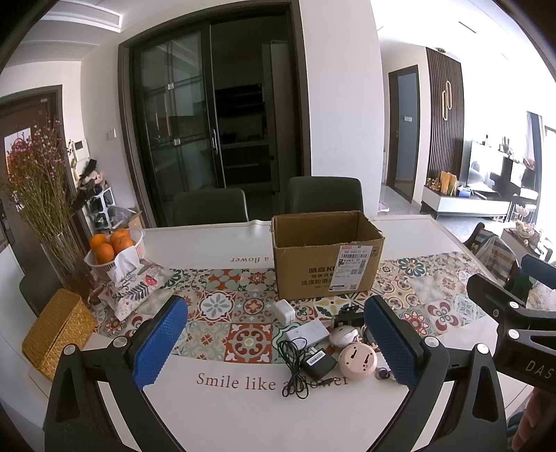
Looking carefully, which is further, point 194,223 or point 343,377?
point 194,223

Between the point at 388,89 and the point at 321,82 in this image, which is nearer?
the point at 321,82

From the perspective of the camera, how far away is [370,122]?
1348 mm

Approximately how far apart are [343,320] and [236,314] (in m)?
0.238

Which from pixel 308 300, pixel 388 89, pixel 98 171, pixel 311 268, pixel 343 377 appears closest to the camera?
pixel 343 377

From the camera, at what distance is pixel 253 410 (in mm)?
269

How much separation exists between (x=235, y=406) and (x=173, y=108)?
6.339 ft

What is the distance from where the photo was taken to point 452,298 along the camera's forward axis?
16.02 inches

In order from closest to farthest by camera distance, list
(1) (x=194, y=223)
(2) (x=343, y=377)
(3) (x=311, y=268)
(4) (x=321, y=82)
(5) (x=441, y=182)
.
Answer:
(2) (x=343, y=377)
(3) (x=311, y=268)
(1) (x=194, y=223)
(4) (x=321, y=82)
(5) (x=441, y=182)

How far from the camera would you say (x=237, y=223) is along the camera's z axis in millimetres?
861

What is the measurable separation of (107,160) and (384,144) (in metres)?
4.118

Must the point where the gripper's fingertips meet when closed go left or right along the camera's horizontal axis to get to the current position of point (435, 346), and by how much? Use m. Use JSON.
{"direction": "right", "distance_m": 0.064}

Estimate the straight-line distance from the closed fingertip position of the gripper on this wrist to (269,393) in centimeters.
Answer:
29.0

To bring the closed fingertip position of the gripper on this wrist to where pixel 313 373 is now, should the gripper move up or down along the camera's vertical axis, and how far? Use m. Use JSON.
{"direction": "down", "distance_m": 0.194}

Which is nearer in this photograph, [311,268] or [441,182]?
[311,268]

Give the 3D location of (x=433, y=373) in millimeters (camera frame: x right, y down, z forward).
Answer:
(54, 47, 46)

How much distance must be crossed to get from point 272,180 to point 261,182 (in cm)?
153.3

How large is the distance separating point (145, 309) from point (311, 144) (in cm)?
145.3

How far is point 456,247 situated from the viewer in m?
0.594

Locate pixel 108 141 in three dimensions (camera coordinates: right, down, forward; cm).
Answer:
(-154.9, -87.9, 138.1)

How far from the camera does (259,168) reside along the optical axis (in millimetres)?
3250

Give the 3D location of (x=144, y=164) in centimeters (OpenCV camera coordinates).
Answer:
(-120.3, -66.0, 161.8)

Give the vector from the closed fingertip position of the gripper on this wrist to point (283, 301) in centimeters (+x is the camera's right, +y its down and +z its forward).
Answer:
(1.7, 10.1, 30.2)

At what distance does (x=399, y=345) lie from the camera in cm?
7.0

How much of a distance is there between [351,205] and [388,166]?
10.446 feet

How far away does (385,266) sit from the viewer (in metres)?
0.562

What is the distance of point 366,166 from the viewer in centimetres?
153.6
